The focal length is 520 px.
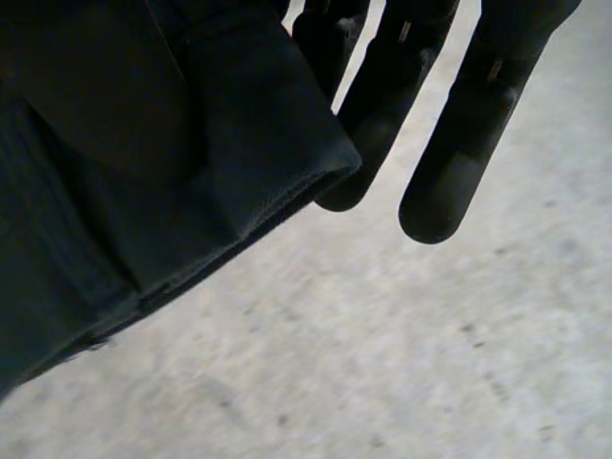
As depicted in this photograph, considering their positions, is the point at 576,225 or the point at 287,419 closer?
the point at 287,419

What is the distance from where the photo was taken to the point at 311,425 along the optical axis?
0.558 meters

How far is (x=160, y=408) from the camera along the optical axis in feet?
1.688

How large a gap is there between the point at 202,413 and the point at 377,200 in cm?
34.4

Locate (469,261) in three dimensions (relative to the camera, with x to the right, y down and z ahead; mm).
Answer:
(215, 42, 702)

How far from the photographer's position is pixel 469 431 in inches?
24.15

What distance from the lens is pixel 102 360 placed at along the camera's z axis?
1.681 ft

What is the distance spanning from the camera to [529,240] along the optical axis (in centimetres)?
74.5

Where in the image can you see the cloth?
(11, 242)

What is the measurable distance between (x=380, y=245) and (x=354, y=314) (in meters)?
0.099

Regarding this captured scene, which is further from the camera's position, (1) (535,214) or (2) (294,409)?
(1) (535,214)

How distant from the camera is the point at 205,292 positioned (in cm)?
57.7

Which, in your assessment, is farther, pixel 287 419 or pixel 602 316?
pixel 602 316

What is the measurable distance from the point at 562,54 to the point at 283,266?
25.63 inches

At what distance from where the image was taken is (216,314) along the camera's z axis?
570 mm

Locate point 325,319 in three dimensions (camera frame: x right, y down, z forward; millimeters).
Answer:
(22, 104, 609)

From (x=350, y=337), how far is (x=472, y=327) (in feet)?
0.542

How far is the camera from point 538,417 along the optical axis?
0.648 meters
